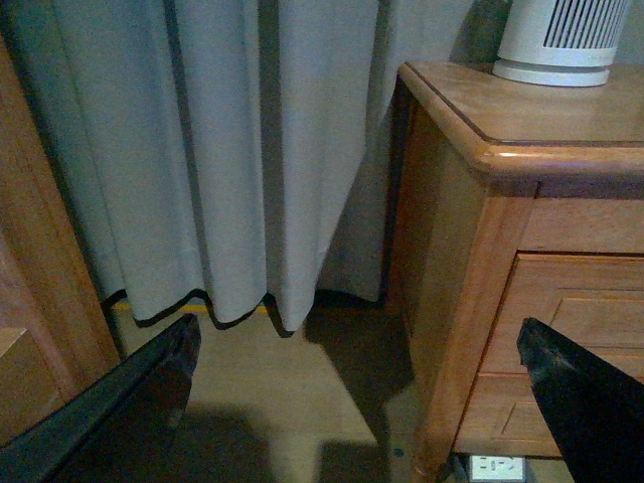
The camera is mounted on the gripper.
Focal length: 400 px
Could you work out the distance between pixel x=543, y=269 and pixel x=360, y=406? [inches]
17.3 in
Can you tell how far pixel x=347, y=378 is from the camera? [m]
0.726 m
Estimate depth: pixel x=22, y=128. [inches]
16.0 in
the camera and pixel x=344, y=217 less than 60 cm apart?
Nope
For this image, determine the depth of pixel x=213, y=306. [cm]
80.4 cm
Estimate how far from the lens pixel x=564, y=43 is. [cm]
46.3 cm
